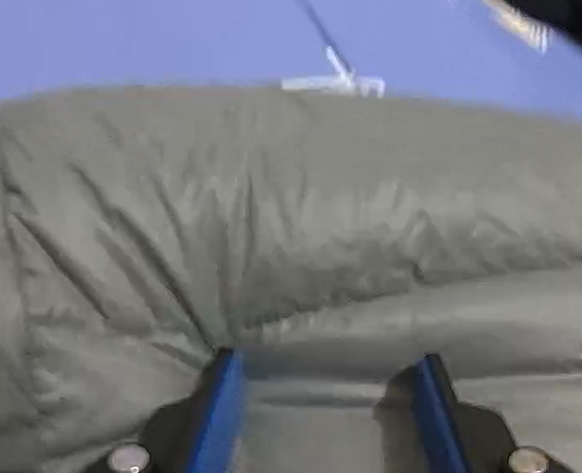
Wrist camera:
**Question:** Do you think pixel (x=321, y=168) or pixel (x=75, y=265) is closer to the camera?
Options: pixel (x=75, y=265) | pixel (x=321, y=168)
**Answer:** pixel (x=75, y=265)

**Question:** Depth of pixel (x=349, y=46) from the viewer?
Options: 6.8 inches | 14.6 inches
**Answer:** 14.6 inches

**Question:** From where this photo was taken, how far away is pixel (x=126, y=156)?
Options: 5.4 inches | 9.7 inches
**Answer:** 5.4 inches

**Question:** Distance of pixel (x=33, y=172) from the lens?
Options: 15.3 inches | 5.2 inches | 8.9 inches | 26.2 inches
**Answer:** 5.2 inches

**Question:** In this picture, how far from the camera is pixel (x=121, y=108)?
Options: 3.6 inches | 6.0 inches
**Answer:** 6.0 inches

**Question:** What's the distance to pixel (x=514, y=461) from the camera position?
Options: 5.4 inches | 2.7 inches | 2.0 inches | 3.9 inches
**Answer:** 2.7 inches

